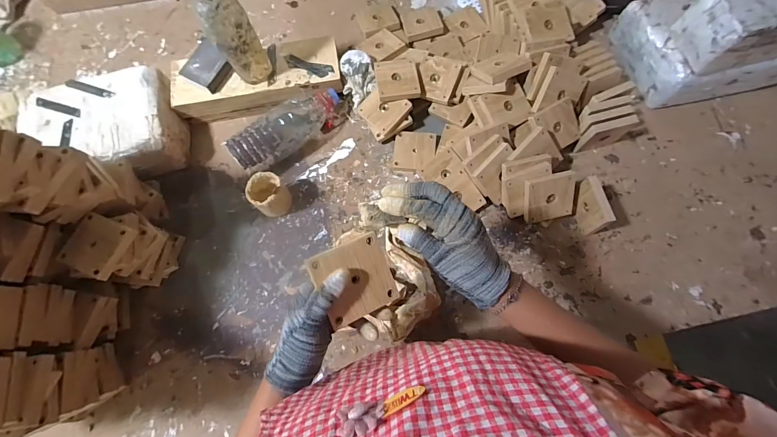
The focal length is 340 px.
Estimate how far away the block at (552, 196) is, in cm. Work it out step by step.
Opposite edges: (524, 196), (574, 196)
Actual size ≈ 8.8 cm
Apparent size = 574 − 524 = 50 px
Distance from the camera = focal length × actual size ÷ apparent size = 340 × 8.8 ÷ 50 = 59.8 cm
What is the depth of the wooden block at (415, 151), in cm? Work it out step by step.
Opposite edges: (393, 151), (435, 151)
Actual size ≈ 8.6 cm
Apparent size = 435 − 393 = 42 px
Distance from the camera = focal length × actual size ÷ apparent size = 340 × 8.6 ÷ 42 = 69.6 cm
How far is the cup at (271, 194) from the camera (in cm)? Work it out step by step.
Opposite edges: (245, 195), (291, 195)
Actual size ≈ 8.8 cm
Apparent size = 291 − 245 = 46 px
Distance from the camera = focal length × actual size ÷ apparent size = 340 × 8.8 ÷ 46 = 65.0 cm
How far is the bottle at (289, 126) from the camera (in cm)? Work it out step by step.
Opposite edges: (236, 162), (338, 94)
Actual size ≈ 24.3 cm
Apparent size = √((338 − 236)² + (162 − 94)²) = 123 px
Distance from the camera = focal length × actual size ÷ apparent size = 340 × 24.3 ÷ 123 = 67.2 cm
